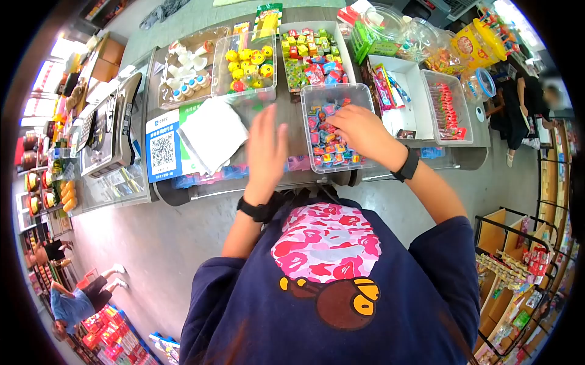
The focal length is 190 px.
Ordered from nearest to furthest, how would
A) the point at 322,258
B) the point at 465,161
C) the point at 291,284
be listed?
1. the point at 291,284
2. the point at 322,258
3. the point at 465,161

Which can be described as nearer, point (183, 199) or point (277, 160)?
point (277, 160)

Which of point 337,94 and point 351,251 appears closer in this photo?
point 351,251

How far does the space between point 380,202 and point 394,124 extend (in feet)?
3.364

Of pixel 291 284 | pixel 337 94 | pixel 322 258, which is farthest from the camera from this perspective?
pixel 337 94

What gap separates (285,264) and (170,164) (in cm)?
44.9

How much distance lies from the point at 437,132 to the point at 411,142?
95 millimetres

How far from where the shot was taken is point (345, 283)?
193 millimetres

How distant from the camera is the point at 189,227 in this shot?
1.400 m

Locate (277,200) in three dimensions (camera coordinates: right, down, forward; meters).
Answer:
(-0.044, 0.009, 0.386)

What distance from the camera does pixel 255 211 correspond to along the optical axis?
338mm

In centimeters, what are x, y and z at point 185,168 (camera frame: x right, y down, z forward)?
(-31.2, -7.4, 44.5)

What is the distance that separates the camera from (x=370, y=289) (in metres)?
0.184

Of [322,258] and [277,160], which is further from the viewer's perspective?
[277,160]

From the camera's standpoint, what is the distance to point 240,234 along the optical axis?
0.331 metres

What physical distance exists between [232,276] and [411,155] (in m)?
0.347

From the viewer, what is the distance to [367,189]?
4.387 feet

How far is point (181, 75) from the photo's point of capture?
0.374 meters

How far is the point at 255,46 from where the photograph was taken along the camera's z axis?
14.47 inches

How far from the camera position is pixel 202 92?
405 mm

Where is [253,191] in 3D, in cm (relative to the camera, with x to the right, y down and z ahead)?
(-8.1, -0.7, 33.1)

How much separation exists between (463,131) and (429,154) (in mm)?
187

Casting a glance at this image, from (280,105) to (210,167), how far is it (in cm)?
23.3
